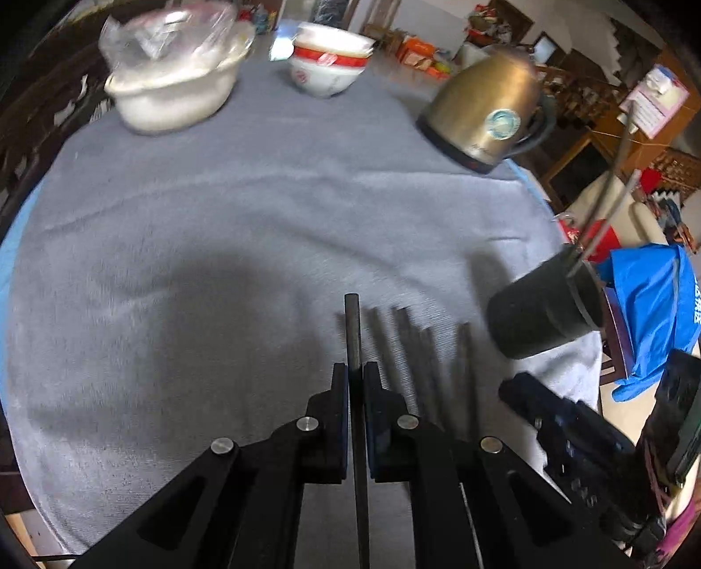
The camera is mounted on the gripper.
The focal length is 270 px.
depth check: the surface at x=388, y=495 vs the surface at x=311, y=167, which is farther the surface at x=311, y=167
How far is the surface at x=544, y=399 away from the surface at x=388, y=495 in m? 0.123 meters
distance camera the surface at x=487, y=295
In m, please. 0.255 meters
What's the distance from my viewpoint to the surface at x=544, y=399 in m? 0.129 meters
